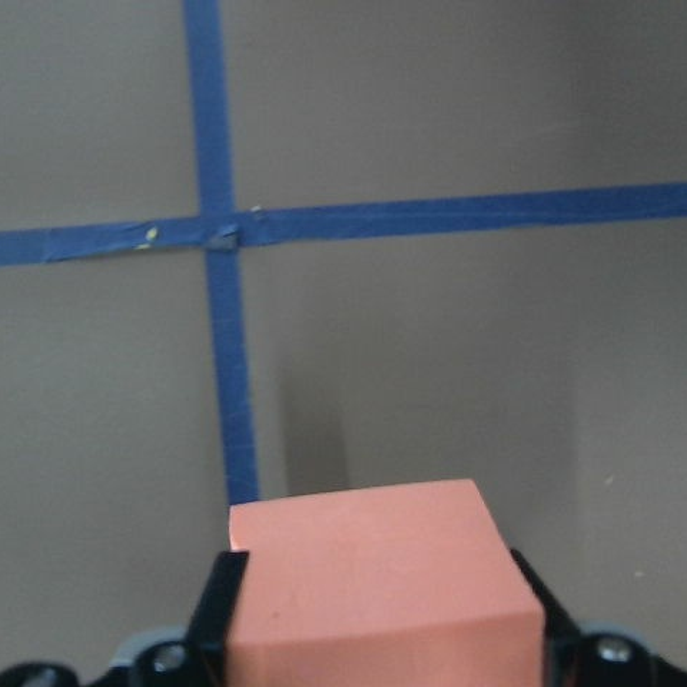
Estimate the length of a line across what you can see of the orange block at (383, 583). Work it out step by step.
Actual size ≈ 5.8 cm
Opposite edges: (242, 583), (525, 583)
Apparent size = 525 - 242 = 283 px
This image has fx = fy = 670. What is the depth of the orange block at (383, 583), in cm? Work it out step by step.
Distance = focal length × actual size / apparent size = 670 × 5.8 / 283 = 13.7 cm
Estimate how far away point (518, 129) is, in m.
0.193
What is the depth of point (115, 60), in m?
0.189
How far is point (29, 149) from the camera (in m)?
0.191
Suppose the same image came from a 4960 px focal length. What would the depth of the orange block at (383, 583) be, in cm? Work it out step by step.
Distance = focal length × actual size / apparent size = 4960 × 5.8 / 283 = 101.7 cm
